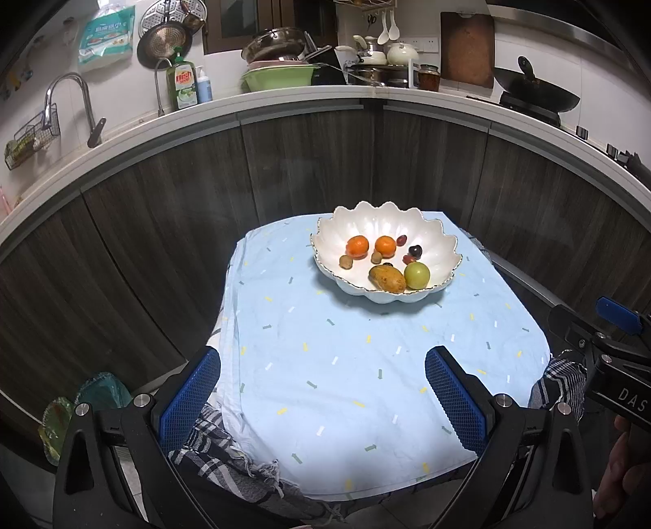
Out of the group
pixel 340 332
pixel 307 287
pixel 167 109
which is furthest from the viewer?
pixel 167 109

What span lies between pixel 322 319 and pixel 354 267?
5.24 inches

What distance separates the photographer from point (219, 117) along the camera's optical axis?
0.44 metres

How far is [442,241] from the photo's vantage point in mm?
466

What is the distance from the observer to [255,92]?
432 millimetres

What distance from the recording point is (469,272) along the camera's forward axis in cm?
45.8

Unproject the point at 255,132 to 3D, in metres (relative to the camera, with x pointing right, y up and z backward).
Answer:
(-0.159, 0.343, -0.509)

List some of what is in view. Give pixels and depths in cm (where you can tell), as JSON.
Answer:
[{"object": "wok", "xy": [533, 92]}, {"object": "white counter", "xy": [285, 95], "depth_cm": 47.5}, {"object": "mango", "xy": [387, 279], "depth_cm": 40.5}, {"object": "green apple", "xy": [417, 275], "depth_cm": 40.4}, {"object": "light blue cloth", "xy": [346, 366], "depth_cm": 33.5}, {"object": "white scalloped bowl", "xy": [431, 240], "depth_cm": 49.2}]

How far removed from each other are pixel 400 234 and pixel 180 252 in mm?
534

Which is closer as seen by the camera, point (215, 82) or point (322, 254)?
point (322, 254)

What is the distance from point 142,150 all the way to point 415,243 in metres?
0.62

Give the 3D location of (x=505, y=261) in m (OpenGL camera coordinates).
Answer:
(0.501, 0.041, -0.552)

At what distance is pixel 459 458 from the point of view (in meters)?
0.21

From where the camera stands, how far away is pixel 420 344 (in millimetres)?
352

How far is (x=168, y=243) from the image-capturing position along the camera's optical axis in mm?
522

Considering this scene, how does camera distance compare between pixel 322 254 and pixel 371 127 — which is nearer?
pixel 322 254

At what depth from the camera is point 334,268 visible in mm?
465

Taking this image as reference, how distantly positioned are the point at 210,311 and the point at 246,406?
493mm
